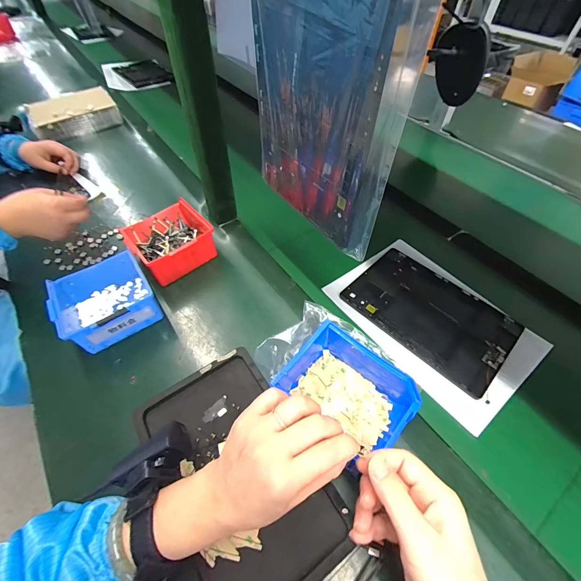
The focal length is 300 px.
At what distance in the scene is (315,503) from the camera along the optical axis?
0.310 m

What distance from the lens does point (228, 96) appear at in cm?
44.6

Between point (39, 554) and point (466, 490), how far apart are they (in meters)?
0.396

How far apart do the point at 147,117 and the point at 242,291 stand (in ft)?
2.878

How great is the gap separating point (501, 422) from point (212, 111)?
0.578m

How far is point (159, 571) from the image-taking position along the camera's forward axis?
227 millimetres

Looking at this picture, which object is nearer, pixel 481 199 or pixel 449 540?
pixel 449 540

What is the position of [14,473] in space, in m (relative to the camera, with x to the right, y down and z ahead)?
(-1.070, 0.711, 1.159)

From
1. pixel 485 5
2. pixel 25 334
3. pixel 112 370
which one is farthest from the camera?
pixel 485 5

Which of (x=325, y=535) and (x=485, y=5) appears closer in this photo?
(x=325, y=535)

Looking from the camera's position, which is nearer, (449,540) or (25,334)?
(449,540)

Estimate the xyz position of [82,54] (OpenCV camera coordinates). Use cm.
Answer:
(-110.4, -125.1, 158.6)

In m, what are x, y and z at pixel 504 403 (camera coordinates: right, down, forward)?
(0.277, 0.147, 0.388)

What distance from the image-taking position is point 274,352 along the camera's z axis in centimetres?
39.4

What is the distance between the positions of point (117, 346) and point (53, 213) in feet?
1.588

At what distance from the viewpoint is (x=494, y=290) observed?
1.696ft

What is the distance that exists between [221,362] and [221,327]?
2.86 inches

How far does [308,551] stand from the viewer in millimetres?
287

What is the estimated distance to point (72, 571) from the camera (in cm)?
22.5

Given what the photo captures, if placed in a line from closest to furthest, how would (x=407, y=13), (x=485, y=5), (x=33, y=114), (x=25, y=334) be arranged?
(x=407, y=13)
(x=25, y=334)
(x=485, y=5)
(x=33, y=114)

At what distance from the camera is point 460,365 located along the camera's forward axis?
0.425 metres

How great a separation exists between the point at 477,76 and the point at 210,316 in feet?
2.830

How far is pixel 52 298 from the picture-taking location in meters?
0.459
